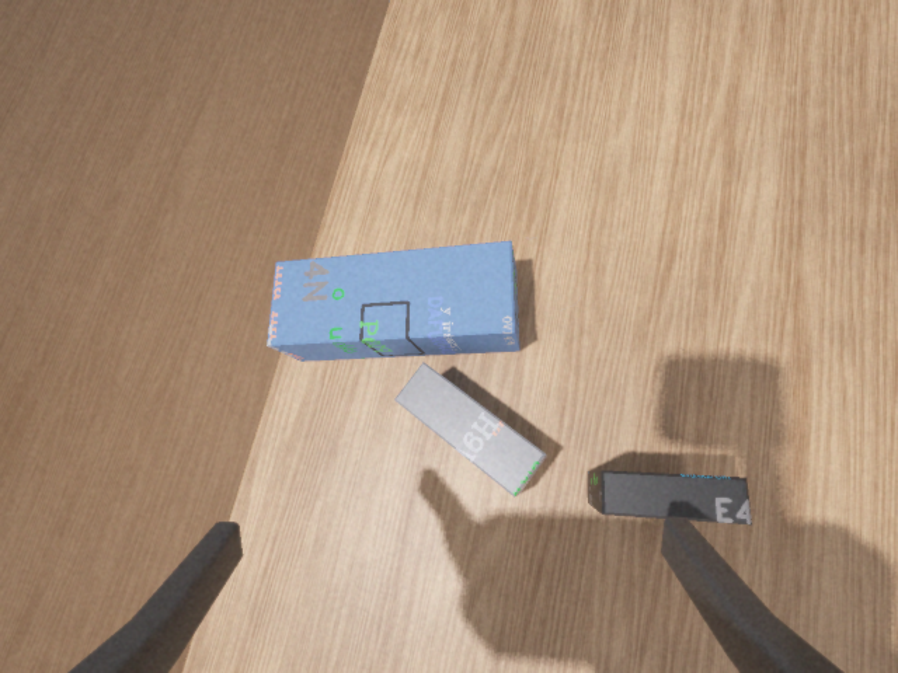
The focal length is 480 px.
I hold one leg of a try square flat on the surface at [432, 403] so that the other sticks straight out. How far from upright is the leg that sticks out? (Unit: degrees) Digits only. 0
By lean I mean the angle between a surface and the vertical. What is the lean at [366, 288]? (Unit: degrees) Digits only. 90
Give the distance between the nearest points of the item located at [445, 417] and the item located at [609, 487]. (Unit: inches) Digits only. 0.7
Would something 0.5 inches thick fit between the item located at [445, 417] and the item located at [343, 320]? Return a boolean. false
